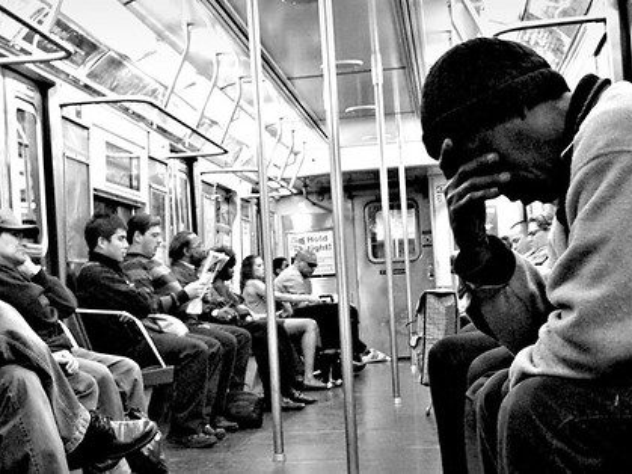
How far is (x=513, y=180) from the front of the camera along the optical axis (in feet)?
4.59

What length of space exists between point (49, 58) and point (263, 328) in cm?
361

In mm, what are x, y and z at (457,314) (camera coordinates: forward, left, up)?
(5358, -747, -411)

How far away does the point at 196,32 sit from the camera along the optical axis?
699 centimetres

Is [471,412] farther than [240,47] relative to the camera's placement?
No

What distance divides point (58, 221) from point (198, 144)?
3410 millimetres

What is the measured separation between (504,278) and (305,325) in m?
6.82

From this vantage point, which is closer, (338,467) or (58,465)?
(58,465)

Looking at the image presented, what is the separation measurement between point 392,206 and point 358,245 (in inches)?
27.4

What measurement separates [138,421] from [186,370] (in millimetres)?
1982

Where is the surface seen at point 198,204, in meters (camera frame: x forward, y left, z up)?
(8.81, 1.04, 0.29)

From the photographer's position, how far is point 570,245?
1248 mm

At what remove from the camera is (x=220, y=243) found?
32.4 feet

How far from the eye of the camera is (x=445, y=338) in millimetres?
2764

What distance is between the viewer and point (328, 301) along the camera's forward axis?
1058 centimetres

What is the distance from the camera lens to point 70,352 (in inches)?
154

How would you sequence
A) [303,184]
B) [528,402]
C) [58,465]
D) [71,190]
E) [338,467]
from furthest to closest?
1. [303,184]
2. [71,190]
3. [338,467]
4. [58,465]
5. [528,402]

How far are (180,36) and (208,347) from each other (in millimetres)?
2543

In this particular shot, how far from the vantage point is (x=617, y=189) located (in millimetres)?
1211

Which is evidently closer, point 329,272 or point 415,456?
point 415,456

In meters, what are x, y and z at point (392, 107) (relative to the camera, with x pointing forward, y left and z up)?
(10.95, -0.83, 1.40)

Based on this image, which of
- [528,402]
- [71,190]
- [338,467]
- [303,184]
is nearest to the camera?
[528,402]

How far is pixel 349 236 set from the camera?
13448mm
